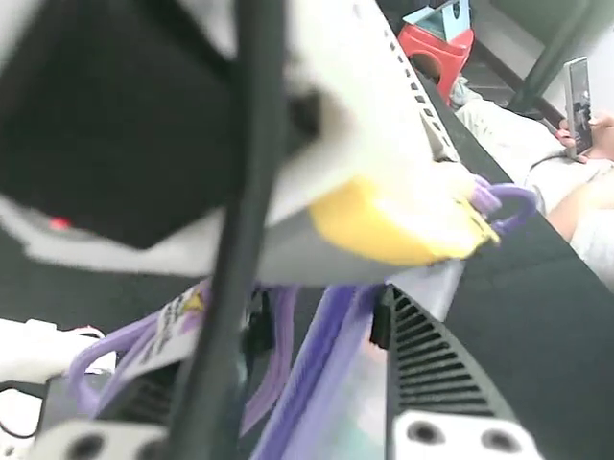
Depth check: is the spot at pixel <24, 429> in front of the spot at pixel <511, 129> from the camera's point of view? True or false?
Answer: true
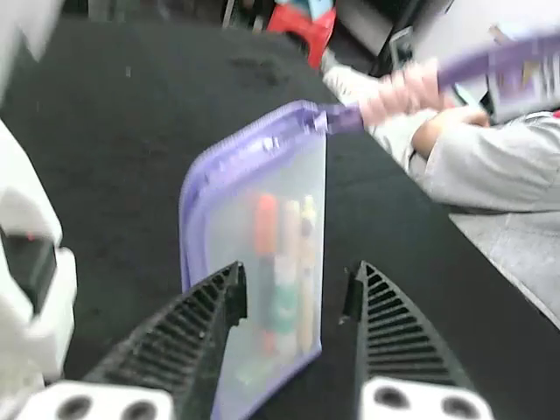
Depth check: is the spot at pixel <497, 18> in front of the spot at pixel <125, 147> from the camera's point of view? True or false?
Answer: false
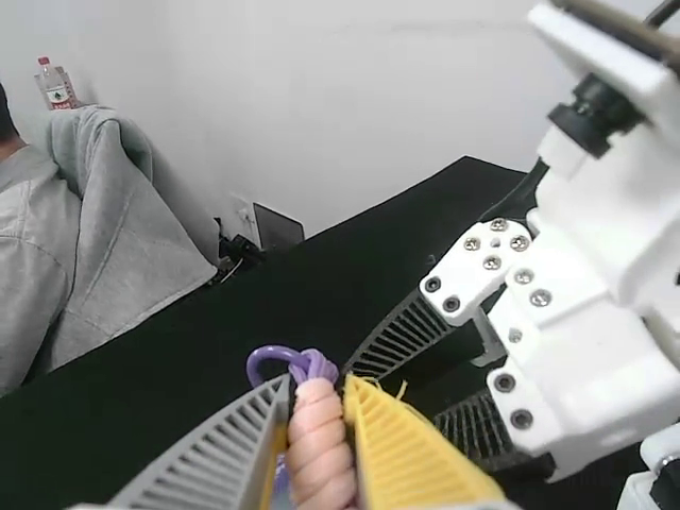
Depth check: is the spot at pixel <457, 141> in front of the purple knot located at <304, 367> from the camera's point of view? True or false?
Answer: false
